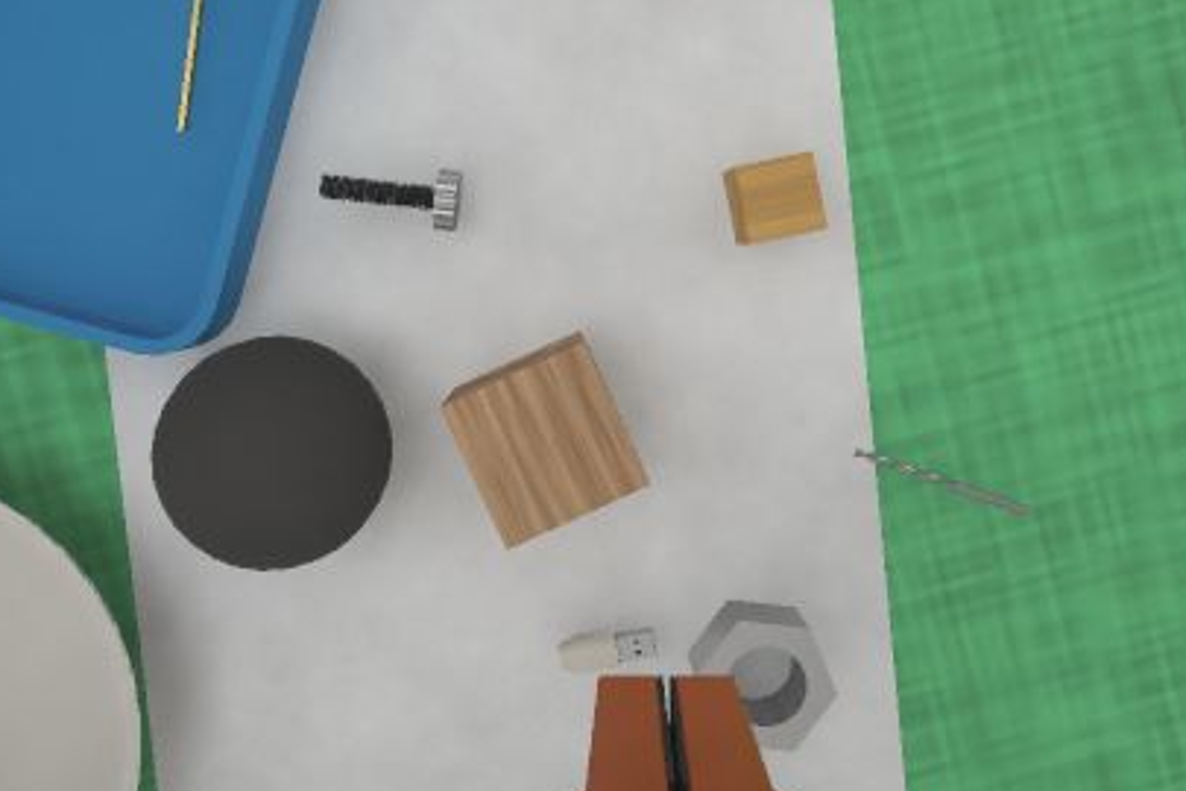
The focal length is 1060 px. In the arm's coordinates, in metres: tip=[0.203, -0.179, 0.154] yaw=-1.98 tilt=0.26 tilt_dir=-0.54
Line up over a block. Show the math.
Block: at (543, 440)
Where the gripper would land: (604, 476)
Offset right in the image ≈ -0.018 m
Offset up in the image ≈ 0.019 m
Image right, in the arm's axes = (cos(yaw), sin(yaw)) = (cos(-1.98), sin(-1.98)) = (-0.398, -0.917)
Image up, in the arm's axes = (-sin(yaw), cos(yaw)) = (0.917, -0.398)
Move = offset right · image right + offset up · image up = -0.018 · (-0.398, -0.917) + 0.019 · (0.917, -0.398) = (0.025, 0.009) m
Goal = tip + move = (0.203, -0.179) + (0.025, 0.009) = (0.228, -0.170) m
Distance to move = √(0.025² + 0.009²) = 0.027 m
Lined up to begin with (within 0.02 m)? 0.027 ≥ 0.02, so no
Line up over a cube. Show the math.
Cube: at (774, 197)
Where the gripper would land: (604, 476)
Offset right in the image ≈ 0.051 m
Offset up in the image ≈ 0.088 m
Image right, in the arm's axes = (cos(yaw), sin(yaw)) = (cos(-1.98), sin(-1.98)) = (-0.398, -0.917)
Image up, in the arm's axes = (-sin(yaw), cos(yaw)) = (0.917, -0.398)
Move = offset right · image right + offset up · image up = 0.051 · (-0.398, -0.917) + 0.088 · (0.917, -0.398) = (0.060, -0.082) m
Goal = tip + move = (0.203, -0.179) + (0.060, -0.082) = (0.263, -0.261) m
Distance to move = √(0.060² + (-0.082)²) = 0.102 m
Lined up to begin with (within 0.02 m)? 0.102 ≥ 0.02, so no
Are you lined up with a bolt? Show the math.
Bolt: at (402, 194)
Where the gripper would land: (604, 476)
Offset right in the image ≈ -0.061 m
Offset up in the image ≈ 0.090 m
Image right, in the arm's axes = (cos(yaw), sin(yaw)) = (cos(-1.98), sin(-1.98)) = (-0.398, -0.917)
Image up, in the arm's axes = (-sin(yaw), cos(yaw)) = (0.917, -0.398)
Move = offset right · image right + offset up · image up = -0.061 · (-0.398, -0.917) + 0.090 · (0.917, -0.398) = (0.107, 0.020) m
Goal = tip + move = (0.203, -0.179) + (0.107, 0.020) = (0.310, -0.159) m
Distance to move = √(0.107² + 0.020²) = 0.109 m
Lined up (within 0.02 m)? 0.109 ≥ 0.02, so no
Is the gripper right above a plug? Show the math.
Plug: at (604, 648)
Where the gripper would land: (604, 476)
Offset right in the image ≈ 0.000 m
Offset up in the image ≈ -0.052 m
Image right, in the arm's axes = (cos(yaw), sin(yaw)) = (cos(-1.98), sin(-1.98)) = (-0.398, -0.917)
Image up, in the arm's axes = (-sin(yaw), cos(yaw)) = (0.917, -0.398)
Move = offset right · image right + offset up · image up = 0.000 · (-0.398, -0.917) + (-0.052) · (0.917, -0.398) = (-0.048, 0.021) m
Goal = tip + move = (0.203, -0.179) + (-0.048, 0.021) = (0.155, -0.158) m
Distance to move = √((-0.048)² + 0.021²) = 0.052 m
Lined up (within 0.02 m)? 0.052 ≥ 0.02, so no
